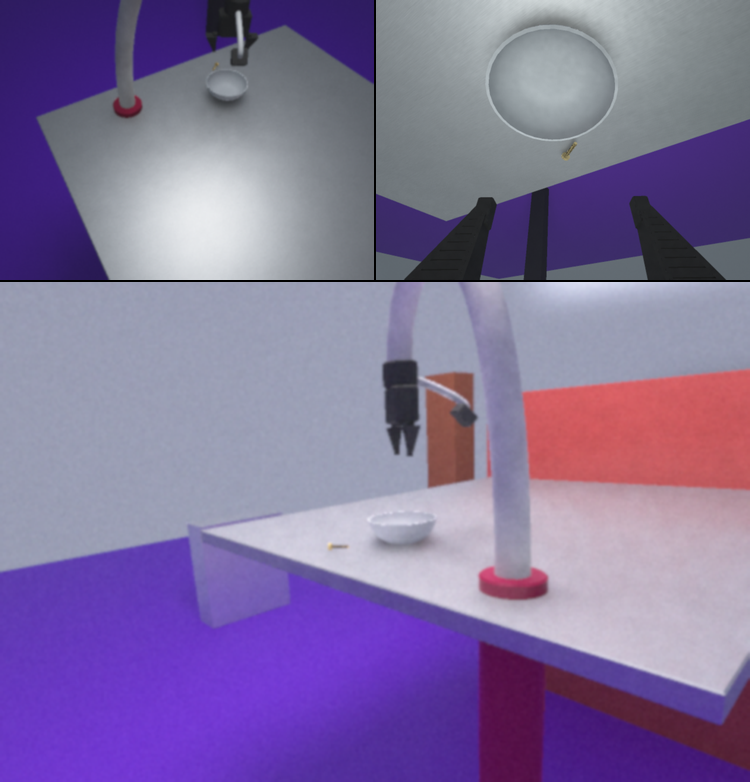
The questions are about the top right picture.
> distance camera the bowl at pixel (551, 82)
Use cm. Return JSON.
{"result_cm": 24.1}
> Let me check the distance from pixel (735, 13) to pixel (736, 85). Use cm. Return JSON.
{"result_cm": 9.7}
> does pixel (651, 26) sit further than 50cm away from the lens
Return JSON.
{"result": false}
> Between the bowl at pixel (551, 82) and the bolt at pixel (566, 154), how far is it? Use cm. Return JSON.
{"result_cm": 13.0}
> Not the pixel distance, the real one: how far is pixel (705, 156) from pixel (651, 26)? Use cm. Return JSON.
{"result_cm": 190.6}
